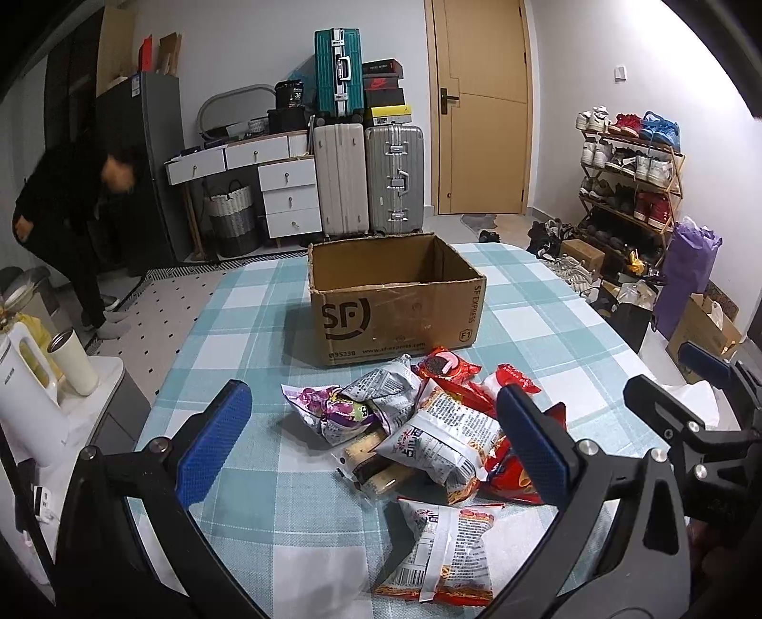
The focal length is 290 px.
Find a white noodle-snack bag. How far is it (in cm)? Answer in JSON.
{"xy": [443, 548], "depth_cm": 15.6}
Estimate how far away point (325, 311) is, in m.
0.35
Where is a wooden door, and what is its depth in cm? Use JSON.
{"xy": [481, 105], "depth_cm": 211.9}
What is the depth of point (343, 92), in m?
1.69
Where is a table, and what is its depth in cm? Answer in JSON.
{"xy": [548, 305], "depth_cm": 50.8}
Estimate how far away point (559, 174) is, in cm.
220.5
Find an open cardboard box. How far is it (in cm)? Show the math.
Location: (396, 305)
Endpoints: (311, 306), (485, 284)
Size in the image = sqrt((485 - 311)**2 + (306 - 284)**2) = 175 px
Actual size ~ 22.6 cm
Depth = focal length * actual size / size in the image = 290 * 22.6 / 175 = 37.5 cm
